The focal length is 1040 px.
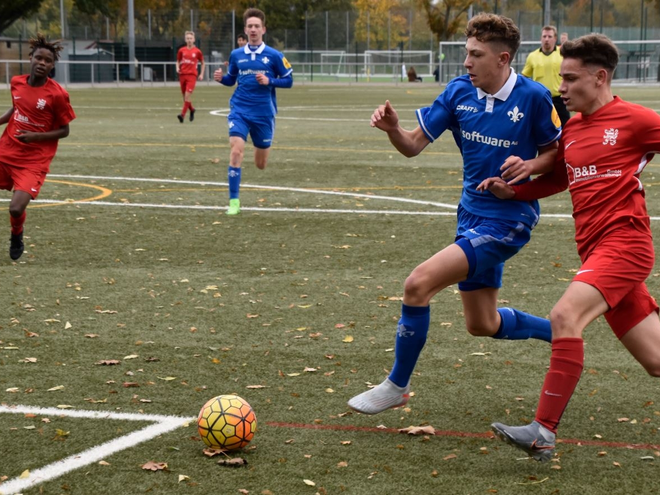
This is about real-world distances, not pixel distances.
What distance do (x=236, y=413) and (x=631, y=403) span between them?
211 centimetres

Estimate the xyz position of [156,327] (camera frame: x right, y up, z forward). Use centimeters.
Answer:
(-116, -54, 698)

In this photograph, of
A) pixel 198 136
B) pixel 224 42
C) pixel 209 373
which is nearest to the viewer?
pixel 209 373

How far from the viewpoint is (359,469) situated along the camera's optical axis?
4487 mm

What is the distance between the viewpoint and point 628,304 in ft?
15.2

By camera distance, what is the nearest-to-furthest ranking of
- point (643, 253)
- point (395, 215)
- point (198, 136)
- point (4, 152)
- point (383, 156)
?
point (643, 253)
point (4, 152)
point (395, 215)
point (383, 156)
point (198, 136)

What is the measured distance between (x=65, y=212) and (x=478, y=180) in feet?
25.1

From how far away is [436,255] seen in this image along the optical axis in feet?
16.4

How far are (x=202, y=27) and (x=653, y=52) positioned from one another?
27.1 m

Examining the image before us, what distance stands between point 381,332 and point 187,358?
1355mm

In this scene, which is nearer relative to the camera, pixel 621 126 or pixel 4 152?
pixel 621 126

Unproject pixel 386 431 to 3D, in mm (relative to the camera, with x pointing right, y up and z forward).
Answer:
(274, -895, 5032)

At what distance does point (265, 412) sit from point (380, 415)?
587 millimetres

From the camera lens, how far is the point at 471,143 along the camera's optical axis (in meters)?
5.41

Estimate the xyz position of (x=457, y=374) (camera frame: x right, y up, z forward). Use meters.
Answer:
(0.74, -0.73, 5.93)

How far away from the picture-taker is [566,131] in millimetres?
4964

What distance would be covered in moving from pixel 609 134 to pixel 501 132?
703 millimetres

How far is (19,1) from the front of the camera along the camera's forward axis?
62.8 m

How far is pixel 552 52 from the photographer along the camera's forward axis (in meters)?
18.1

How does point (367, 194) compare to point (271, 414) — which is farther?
point (367, 194)

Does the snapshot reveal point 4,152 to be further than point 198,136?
No

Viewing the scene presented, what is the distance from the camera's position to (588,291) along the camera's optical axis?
4.44 m

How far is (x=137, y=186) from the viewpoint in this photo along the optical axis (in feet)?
46.8
